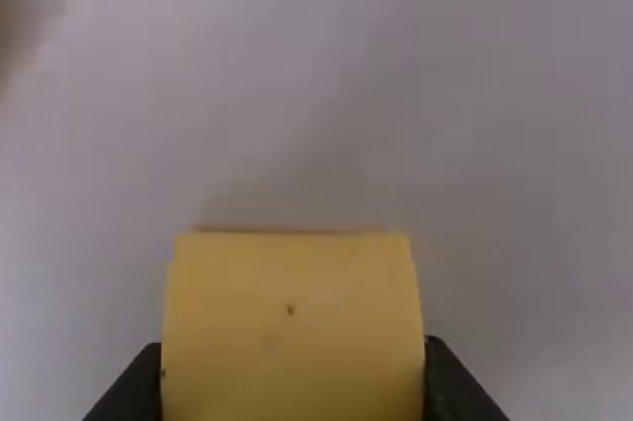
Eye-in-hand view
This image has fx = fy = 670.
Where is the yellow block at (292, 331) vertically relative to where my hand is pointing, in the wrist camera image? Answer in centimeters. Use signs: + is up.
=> +1.7
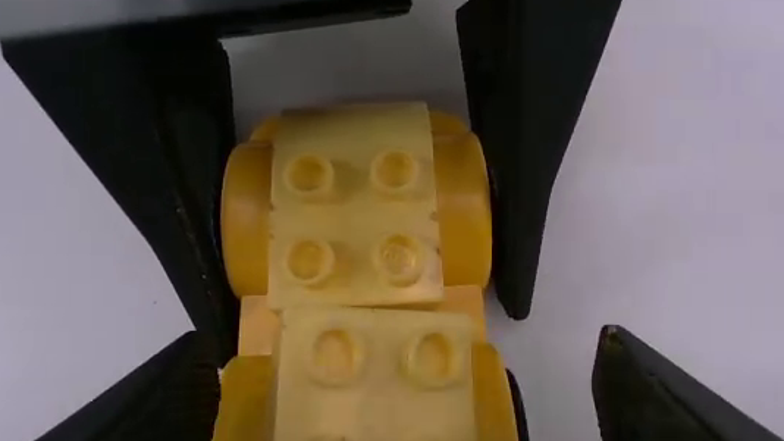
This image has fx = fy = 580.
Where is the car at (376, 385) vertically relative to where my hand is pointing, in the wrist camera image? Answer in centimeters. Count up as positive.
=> -0.3
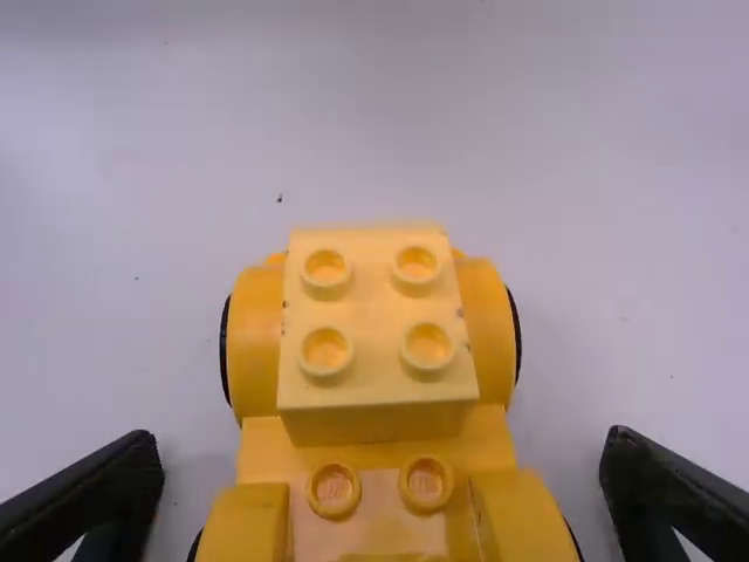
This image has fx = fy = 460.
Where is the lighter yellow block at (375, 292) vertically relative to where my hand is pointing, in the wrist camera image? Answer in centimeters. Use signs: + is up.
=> +3.8
